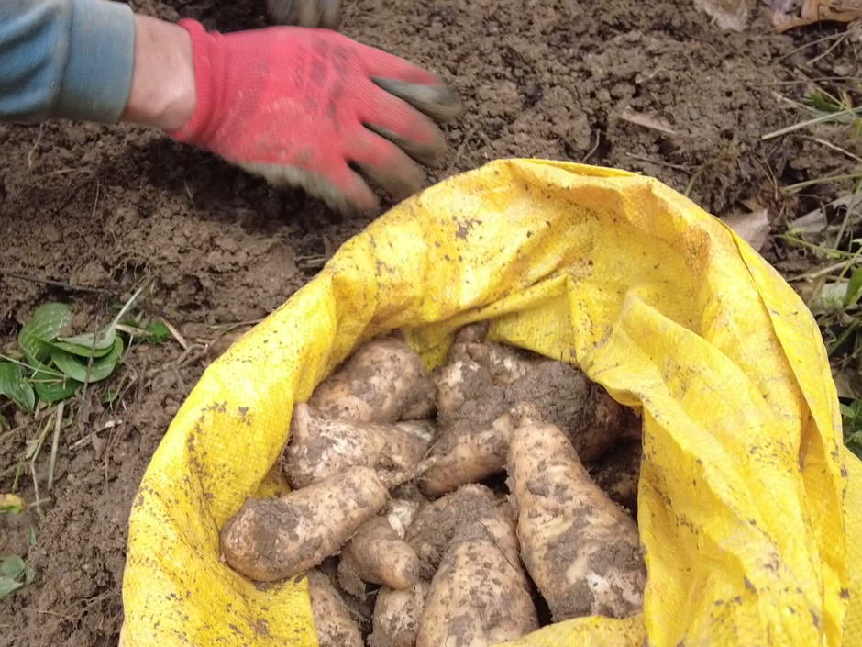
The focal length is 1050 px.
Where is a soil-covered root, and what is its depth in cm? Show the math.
Position in the image: (492, 425)
Opposite edges: (428, 448), (609, 394)
Size in the image = √((609 - 428)² + (448 - 394)²) = 189 px
Actual size ≈ 12.0 cm
Depth = focal length × actual size / size in the image = 1050 × 12.0 / 189 = 66.7 cm
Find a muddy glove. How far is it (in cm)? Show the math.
Position in the image: (316, 112)
Opposite edges: (196, 80), (445, 144)
Size in the image = √((445 - 196)² + (144 - 80)²) = 257 px
Actual size ≈ 17.1 cm
Depth = focal length × actual size / size in the image = 1050 × 17.1 / 257 = 69.9 cm
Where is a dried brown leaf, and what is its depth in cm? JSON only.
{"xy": [831, 1], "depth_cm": 85.2}
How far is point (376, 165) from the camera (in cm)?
70.9
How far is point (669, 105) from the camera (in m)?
0.783
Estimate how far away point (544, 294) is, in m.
0.705
